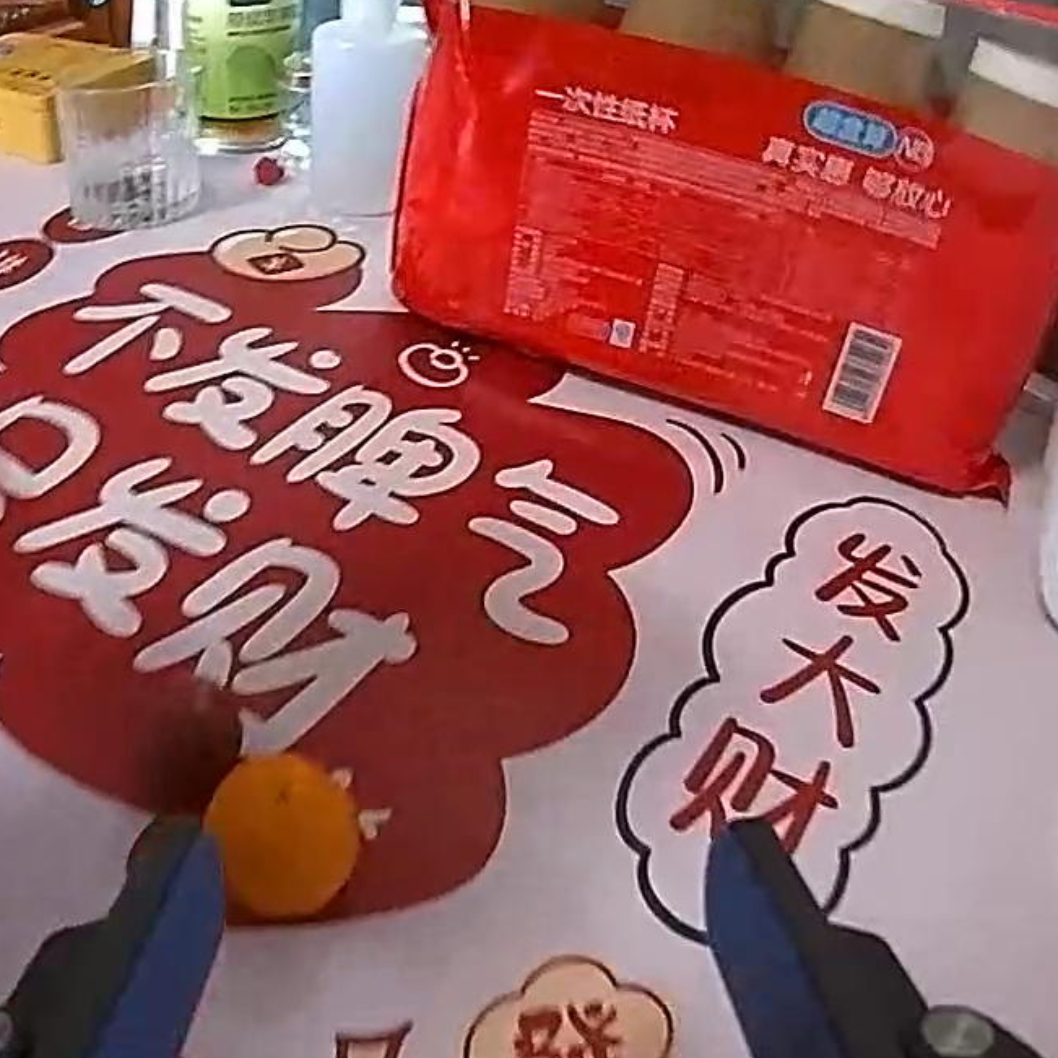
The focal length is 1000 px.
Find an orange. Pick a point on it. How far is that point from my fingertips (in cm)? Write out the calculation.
Where the fingertips would meet: at (471, 850), depth ≈ 12.9 cm
Orange: at (283, 824), depth ≈ 23.4 cm
Forward = object depth − fingertip depth = 23.4 − 12.9 = 10.5 cm
Right of the fingertips ≈ -4.5 cm
Down from the fingertips ≈ 2.4 cm
Total distance = √(forward² + right² + down²) = √(10.5² + (-4.5)² + 2.4²) = 11.7 cm
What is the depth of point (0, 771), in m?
0.269
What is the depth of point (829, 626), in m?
0.340
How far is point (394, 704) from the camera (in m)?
0.302
